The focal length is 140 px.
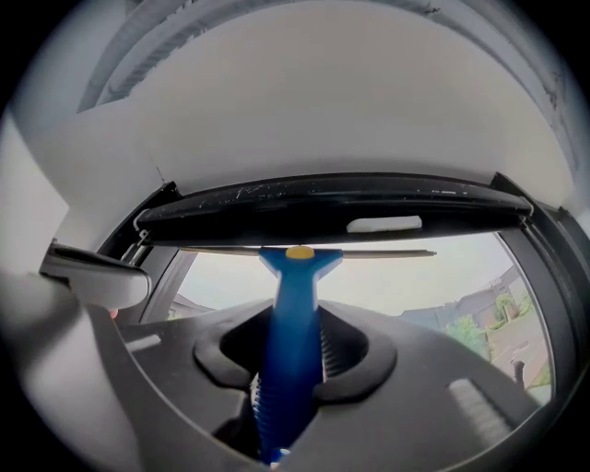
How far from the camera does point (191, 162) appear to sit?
24.0 cm

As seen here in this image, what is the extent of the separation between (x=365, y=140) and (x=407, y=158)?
9.3 centimetres

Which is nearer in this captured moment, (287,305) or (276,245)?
(287,305)

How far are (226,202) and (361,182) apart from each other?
14.3 cm

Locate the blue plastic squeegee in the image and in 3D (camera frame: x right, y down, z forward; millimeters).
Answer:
[296, 300], at (0, 45, 89)

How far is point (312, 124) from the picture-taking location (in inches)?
7.33

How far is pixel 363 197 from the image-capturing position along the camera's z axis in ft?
0.414

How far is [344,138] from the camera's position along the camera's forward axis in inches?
7.73

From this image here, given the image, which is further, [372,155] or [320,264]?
[372,155]

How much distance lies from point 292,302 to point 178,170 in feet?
1.224

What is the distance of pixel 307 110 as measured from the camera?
0.559 ft

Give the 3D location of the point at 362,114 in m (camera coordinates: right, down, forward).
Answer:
(0.102, -0.182, 0.164)

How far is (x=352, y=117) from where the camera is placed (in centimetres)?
17.0

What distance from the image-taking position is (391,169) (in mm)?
221

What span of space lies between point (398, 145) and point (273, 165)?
229 millimetres

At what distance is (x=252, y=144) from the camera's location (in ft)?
0.705

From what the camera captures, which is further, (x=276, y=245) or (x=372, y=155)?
(x=372, y=155)

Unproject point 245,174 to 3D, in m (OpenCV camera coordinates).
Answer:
(-0.102, -0.117, 0.259)
